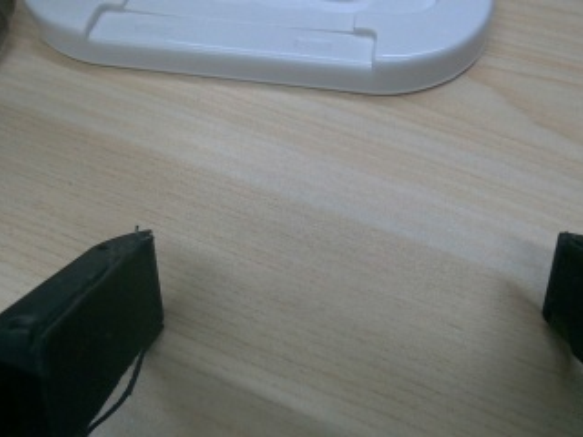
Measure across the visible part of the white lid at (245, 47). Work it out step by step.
Real size: about 14.5 cm
Endpoints: (55, 47), (481, 47)
Size in pixels = 481 - 55 = 426 px
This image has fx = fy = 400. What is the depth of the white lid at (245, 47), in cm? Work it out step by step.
Distance from the camera = focal length * real size / size in pixels = 400 * 14.5 / 426 = 13.6 cm
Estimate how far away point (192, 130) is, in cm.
12.4
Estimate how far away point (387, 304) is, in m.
0.099
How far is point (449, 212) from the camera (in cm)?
11.1
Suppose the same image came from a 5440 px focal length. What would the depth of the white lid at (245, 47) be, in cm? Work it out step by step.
Distance from the camera = focal length * real size / size in pixels = 5440 * 14.5 / 426 = 185.2 cm
